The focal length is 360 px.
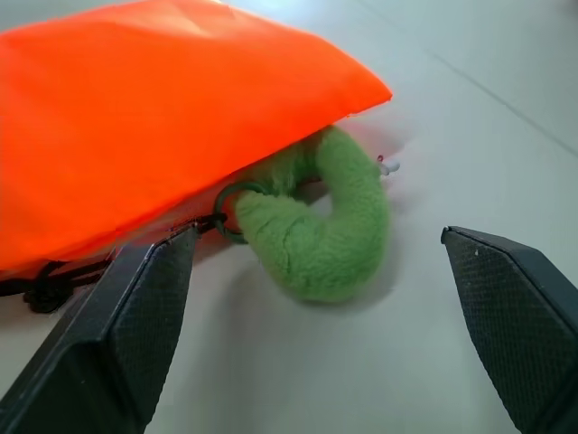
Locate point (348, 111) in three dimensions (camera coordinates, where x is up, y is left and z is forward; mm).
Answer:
(43, -26, 145)

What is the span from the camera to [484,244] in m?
0.083

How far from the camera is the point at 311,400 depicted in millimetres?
100

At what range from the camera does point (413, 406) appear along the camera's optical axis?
9.9 cm

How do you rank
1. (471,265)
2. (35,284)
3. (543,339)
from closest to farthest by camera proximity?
(543,339), (471,265), (35,284)

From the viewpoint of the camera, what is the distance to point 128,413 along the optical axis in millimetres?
64

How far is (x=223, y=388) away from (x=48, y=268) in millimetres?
67

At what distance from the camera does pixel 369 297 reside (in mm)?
119

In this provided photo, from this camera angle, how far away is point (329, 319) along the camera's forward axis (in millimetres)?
115

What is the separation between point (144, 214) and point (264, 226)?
37mm

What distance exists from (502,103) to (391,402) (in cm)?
19.4

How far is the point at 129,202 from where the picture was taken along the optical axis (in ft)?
0.360

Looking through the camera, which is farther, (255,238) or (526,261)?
(255,238)

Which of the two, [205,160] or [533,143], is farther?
[533,143]

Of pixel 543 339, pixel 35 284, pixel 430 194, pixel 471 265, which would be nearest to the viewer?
pixel 543 339

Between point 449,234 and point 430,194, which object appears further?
point 430,194

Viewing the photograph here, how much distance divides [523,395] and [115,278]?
8.1 cm

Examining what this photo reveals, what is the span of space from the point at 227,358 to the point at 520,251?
80mm

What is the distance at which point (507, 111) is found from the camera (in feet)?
0.682

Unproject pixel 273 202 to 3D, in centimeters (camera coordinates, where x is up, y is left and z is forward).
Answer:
(0.5, 0.4, 12.3)

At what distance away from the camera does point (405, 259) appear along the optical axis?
5.04 inches

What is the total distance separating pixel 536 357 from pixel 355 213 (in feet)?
0.218

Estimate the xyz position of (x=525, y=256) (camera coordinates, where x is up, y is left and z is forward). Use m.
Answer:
(-0.008, -0.050, 0.073)
